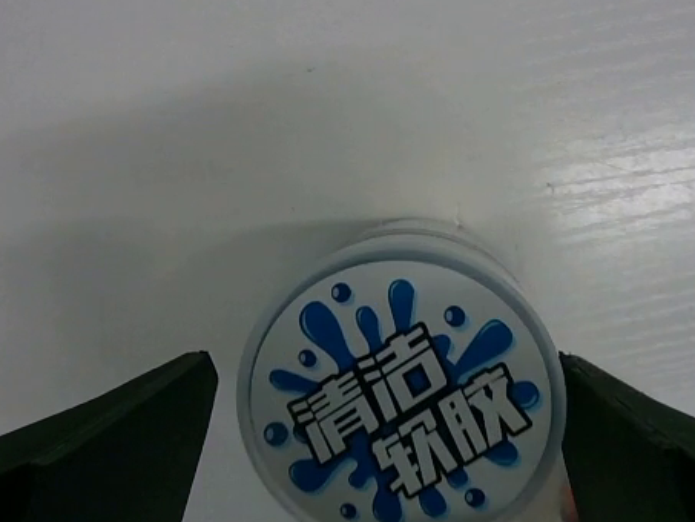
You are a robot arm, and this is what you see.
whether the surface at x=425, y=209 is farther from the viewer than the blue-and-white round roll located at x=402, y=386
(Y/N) Y
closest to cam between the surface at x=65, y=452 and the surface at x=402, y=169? the surface at x=65, y=452
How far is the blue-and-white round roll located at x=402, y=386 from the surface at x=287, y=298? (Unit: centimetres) 2.8 cm
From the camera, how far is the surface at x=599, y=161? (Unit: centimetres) 16.6 cm
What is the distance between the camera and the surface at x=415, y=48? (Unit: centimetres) 17.0 cm
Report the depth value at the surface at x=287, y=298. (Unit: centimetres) 11.7 cm
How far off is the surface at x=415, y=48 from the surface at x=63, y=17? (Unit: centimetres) 10.3 cm
